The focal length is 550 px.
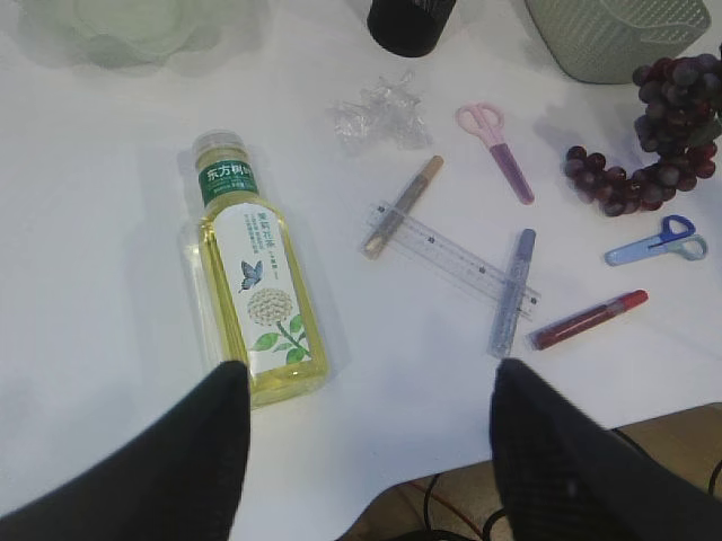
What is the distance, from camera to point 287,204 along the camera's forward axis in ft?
1.52

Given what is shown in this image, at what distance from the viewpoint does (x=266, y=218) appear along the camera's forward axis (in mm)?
382

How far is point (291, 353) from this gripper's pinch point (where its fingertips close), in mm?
229

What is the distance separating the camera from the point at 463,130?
0.56 metres

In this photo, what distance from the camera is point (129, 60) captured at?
0.49 meters

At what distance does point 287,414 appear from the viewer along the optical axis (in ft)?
1.26

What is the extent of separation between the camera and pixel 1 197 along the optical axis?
1.327ft

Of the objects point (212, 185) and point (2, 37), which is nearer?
point (212, 185)

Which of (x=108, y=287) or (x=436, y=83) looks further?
(x=436, y=83)

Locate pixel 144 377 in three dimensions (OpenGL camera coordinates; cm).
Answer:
(-14.4, -8.4, -37.2)

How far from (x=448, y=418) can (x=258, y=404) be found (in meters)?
0.14

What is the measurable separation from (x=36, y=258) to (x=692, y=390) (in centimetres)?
53.3

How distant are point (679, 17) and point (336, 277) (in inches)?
20.16

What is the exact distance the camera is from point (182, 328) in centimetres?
39.3

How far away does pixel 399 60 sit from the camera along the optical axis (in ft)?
1.91

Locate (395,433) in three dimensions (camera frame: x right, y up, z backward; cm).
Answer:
(2.4, -13.0, -39.8)

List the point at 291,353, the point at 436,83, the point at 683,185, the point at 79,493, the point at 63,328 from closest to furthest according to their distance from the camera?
the point at 79,493 < the point at 291,353 < the point at 63,328 < the point at 683,185 < the point at 436,83

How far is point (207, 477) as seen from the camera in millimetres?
91

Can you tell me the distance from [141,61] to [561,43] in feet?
1.46

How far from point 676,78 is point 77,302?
1.607 ft

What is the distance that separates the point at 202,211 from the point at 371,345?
170 mm

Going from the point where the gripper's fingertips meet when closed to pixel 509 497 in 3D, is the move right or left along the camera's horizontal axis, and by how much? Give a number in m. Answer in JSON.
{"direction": "right", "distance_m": 0.026}

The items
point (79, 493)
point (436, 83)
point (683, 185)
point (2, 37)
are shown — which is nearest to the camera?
point (79, 493)

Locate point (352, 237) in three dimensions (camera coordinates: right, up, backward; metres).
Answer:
(-0.008, 0.012, -0.465)

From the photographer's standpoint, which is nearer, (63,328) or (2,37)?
(63,328)

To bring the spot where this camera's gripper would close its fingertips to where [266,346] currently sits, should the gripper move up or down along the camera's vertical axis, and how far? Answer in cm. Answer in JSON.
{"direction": "down", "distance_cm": 2.7}

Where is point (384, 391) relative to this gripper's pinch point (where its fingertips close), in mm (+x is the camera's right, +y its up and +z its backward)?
(14, -72, -290)
